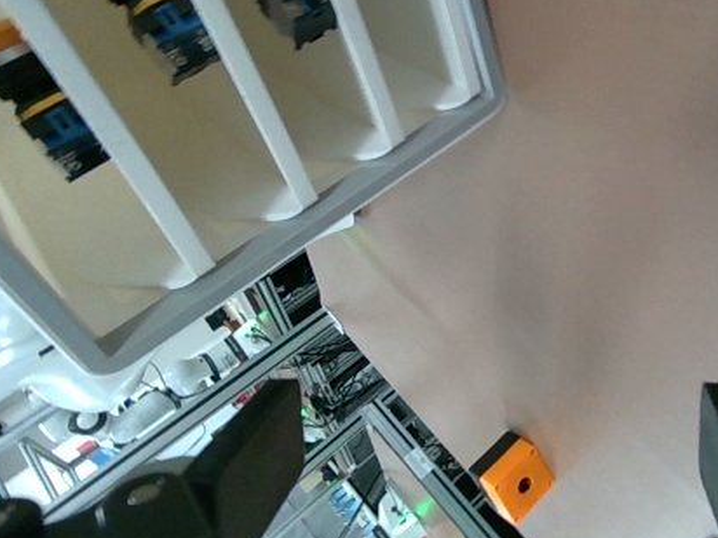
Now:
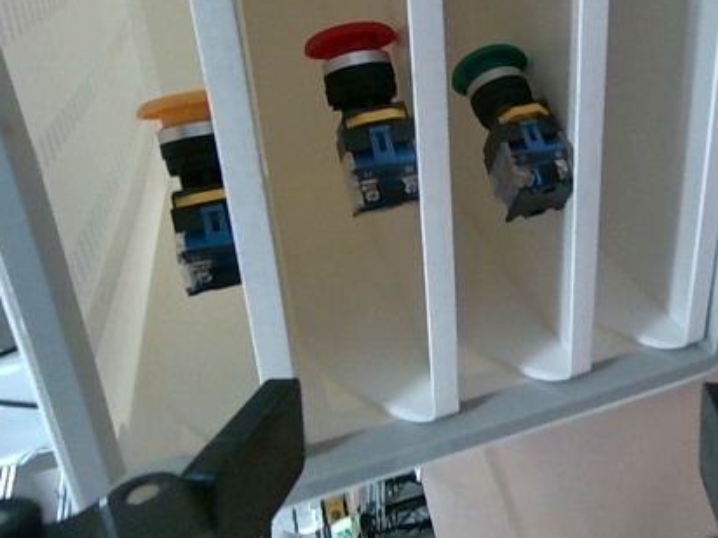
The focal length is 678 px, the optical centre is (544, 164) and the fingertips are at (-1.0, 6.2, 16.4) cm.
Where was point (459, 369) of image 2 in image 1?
[309, 176]
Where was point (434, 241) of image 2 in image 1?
[245, 79]
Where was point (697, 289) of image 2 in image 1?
[463, 54]
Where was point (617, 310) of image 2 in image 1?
[414, 94]
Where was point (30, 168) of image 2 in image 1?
out of view
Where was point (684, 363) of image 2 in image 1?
[473, 111]
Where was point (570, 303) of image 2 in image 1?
[370, 96]
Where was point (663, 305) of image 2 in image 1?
[446, 78]
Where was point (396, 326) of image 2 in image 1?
[247, 159]
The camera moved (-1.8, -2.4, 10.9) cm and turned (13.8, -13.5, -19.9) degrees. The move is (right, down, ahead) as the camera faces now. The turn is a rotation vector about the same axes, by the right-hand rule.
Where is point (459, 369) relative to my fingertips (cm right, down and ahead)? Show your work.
Same point in image 1: (309, 176)
Lens distortion: small
With the camera's turn undone = (309, 176) rotated by (-13.8, 13.5, 19.9) degrees = (454, 283)
Parallax in y = 283 - 369 = -86 px
Pixels from centre = 283 - 164 = 119 px
Depth = (focal length · move down - pixels from centre · move ahead) / parallax = (678 · (-2.4) - 119 · 10.9) / (-86) = (-1627.2 - 1297.1) / (-86) = -2924.3 / (-86) = 34.0 cm
Right of the camera = (x - centre x) · depth / focal length = (459 - 544) · 34.0 / 678 = -4.3 cm
Down from the camera = (y - centre y) · depth / focal length = (369 - 164) · 34.0 / 678 = 10.3 cm
Offset = (right, down, depth) - fingertips = (-4.3, 10.3, 34.0) - (-1.0, 6.2, 16.4) = (-3.3, 4.1, 17.6) cm
If I closed now, would that point be between the fingertips? no
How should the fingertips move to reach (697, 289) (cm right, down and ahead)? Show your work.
Same point in image 1: (463, 54)
Lens distortion: small
With the camera's turn undone = (463, 54) rotated by (-13.8, 13.5, 19.9) degrees = (635, 223)
Parallax in y = 223 - 289 = -66 px
Pixels from centre = 223 - 164 = 59 px
Depth = (focal length · move down - pixels from centre · move ahead) / parallax = (678 · (-2.4) - 59 · 10.9) / (-66) = (-1627.2 - 643.1) / (-66) = -2270.3 / (-66) = 34.4 cm
Right of the camera = (x - centre x) · depth / focal length = (697 - 544) · 34.4 / 678 = 7.8 cm
Down from the camera = (y - centre y) · depth / focal length = (289 - 164) · 34.4 / 678 = 6.3 cm
Offset = (right, down, depth) - fingertips = (7.8, 6.3, 34.4) - (-1.0, 6.2, 16.4) = (8.8, 0.1, 18.0) cm
If I closed now, would that point be between the fingertips? no
